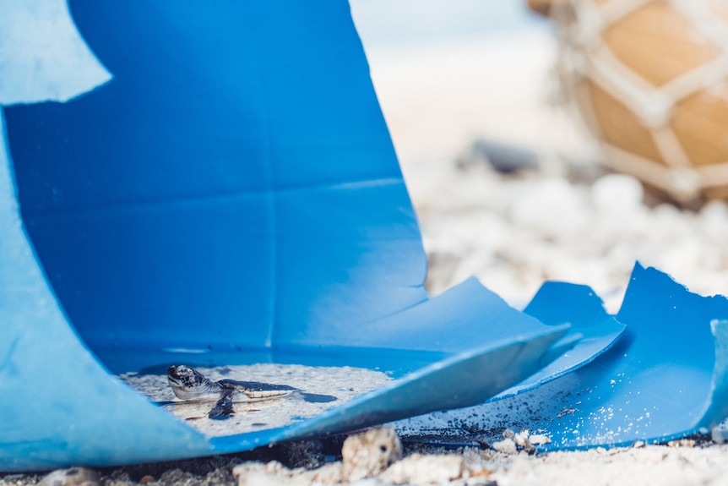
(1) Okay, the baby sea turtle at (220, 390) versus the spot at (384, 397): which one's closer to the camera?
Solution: The spot at (384, 397)
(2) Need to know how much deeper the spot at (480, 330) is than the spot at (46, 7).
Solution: About 7.8 centimetres
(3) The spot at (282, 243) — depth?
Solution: About 62.9 centimetres
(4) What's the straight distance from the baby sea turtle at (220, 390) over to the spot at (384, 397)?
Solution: About 12.9 centimetres
